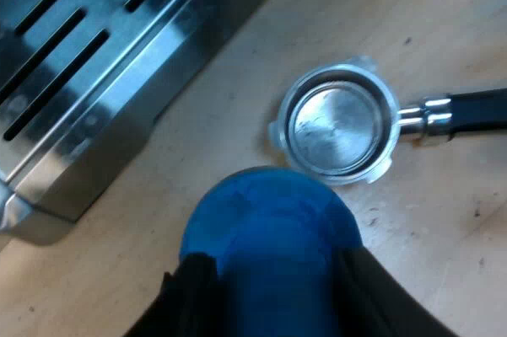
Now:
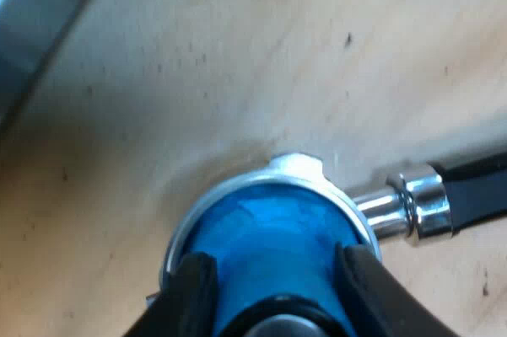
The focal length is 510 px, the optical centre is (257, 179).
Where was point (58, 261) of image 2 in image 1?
[218, 145]
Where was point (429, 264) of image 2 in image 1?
[439, 189]
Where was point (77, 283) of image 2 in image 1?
[226, 159]
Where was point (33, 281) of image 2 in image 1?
[203, 153]
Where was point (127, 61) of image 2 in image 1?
[274, 44]
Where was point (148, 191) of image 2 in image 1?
[273, 115]
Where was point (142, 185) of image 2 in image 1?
[270, 112]
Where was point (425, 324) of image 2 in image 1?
on the gripper
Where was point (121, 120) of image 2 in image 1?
[265, 75]
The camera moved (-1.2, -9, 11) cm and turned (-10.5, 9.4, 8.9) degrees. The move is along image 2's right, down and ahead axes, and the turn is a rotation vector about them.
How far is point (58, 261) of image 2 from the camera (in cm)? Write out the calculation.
Match in image 1: (218, 145)
Lens distortion: small
Corrected for the turn = (218, 145) rotated by (10.5, -9.4, -8.9) degrees = (117, 60)
Disparity in y = 60 - 261 = -201 px
Pixels from centre = 60 - 179 = -119 px
Depth = (focal length * move down - pixels from centre * move ahead) / disparity = (510 * (-9) - (-119) * 11) / (-201) = (-4590 - (-1309)) / (-201) = -3281 / (-201) = 16.3 cm
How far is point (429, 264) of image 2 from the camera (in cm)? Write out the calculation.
Match in image 1: (439, 189)
Lens distortion: small
Corrected for the turn = (439, 189) rotated by (10.5, -9.4, -8.9) degrees = (344, 75)
Disparity in y = 75 - 264 = -189 px
Pixels from centre = 75 - 179 = -104 px
Depth = (focal length * move down - pixels from centre * move ahead) / disparity = (510 * (-9) - (-104) * 11) / (-189) = (-4590 - (-1144)) / (-189) = -3446 / (-189) = 18.2 cm
